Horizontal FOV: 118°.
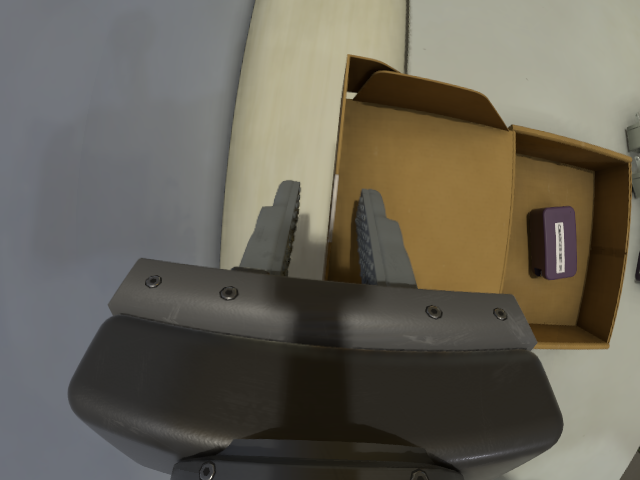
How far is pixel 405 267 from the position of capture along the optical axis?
106 mm

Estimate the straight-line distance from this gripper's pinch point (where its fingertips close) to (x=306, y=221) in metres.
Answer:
0.157

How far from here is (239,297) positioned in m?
0.071

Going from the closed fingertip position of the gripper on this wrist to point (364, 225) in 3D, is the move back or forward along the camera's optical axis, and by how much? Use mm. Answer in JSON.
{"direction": "back", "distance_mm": 28}

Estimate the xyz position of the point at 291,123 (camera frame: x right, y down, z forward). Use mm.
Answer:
(-31, -125, 317)

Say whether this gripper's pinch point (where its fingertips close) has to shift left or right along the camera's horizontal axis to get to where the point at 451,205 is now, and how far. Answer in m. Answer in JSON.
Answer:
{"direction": "right", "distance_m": 0.084}

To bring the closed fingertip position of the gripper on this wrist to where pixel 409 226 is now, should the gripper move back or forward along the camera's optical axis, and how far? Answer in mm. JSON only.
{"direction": "forward", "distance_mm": 35}

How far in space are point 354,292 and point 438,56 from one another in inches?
11.25

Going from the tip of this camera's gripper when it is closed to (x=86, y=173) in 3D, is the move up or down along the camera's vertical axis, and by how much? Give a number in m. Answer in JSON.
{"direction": "up", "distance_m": 0.022}

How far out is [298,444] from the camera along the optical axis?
40 mm

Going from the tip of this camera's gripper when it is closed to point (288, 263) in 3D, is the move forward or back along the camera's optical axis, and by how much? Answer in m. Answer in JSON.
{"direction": "back", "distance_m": 0.041}

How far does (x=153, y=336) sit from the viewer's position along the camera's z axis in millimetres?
57

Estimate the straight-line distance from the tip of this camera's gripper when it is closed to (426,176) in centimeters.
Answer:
7.6

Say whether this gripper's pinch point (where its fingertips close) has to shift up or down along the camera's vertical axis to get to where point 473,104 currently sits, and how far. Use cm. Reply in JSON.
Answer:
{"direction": "up", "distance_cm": 6.3}

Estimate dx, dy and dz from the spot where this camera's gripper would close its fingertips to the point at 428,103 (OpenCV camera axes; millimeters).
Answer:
(64, -66, 14)

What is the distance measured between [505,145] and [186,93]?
0.268 m

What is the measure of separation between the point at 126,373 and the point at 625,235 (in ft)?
1.071

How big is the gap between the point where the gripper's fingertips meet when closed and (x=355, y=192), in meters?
0.039

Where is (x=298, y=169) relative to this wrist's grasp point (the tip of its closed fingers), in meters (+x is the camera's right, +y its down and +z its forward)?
(-0.027, -0.053, 0.155)

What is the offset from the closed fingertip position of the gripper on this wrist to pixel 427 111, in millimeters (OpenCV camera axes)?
(68, -67, 28)
